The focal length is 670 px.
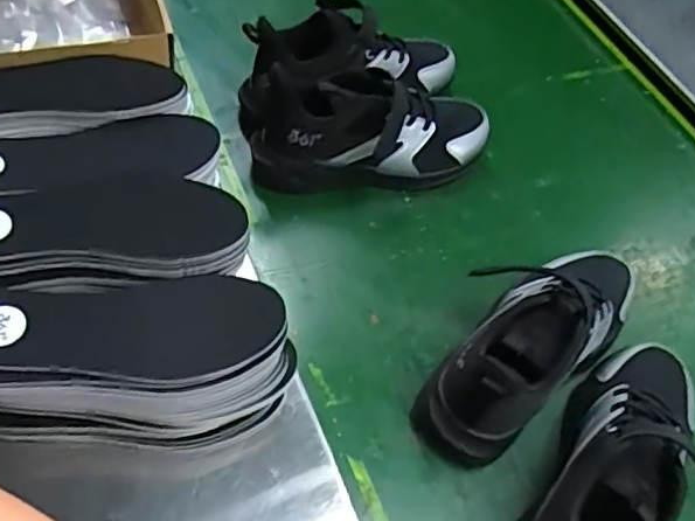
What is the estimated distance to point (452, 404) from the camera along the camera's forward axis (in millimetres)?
488

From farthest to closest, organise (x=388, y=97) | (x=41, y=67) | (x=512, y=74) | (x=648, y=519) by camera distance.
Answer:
1. (x=512, y=74)
2. (x=388, y=97)
3. (x=41, y=67)
4. (x=648, y=519)

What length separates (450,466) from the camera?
1.696ft

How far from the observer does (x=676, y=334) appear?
24.52 inches

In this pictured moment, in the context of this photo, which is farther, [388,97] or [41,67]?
[388,97]

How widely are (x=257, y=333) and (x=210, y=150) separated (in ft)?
0.545

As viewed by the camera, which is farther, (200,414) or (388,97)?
(388,97)

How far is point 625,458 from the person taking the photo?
43.2 centimetres

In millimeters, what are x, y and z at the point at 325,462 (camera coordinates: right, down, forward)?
(-16, 145, 480)

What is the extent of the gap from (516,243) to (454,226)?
0.199ft

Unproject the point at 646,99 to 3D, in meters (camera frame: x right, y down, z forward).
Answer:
(0.357, -0.192, 0.818)

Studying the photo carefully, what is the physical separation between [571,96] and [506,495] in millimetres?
496

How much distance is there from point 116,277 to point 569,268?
15.13 inches

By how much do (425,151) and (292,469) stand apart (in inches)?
13.22

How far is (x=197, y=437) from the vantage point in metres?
0.461

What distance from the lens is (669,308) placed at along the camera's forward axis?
63.6 cm

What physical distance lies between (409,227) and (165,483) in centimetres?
32.4

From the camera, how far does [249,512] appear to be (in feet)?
1.486

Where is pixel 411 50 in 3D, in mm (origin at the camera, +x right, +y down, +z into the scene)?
(67, -222, 715)

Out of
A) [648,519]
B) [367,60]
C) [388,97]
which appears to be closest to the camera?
[648,519]

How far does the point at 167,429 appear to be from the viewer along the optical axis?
0.443 meters

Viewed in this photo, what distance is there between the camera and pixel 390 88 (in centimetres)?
62.1

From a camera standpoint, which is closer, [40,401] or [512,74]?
[40,401]
